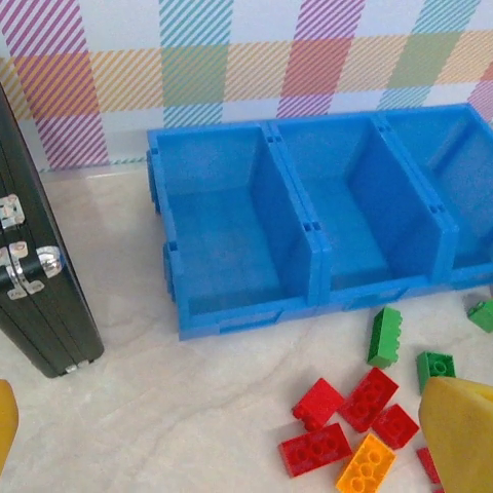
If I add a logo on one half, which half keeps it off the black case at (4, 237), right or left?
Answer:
right
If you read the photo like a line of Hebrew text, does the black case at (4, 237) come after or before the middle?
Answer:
after
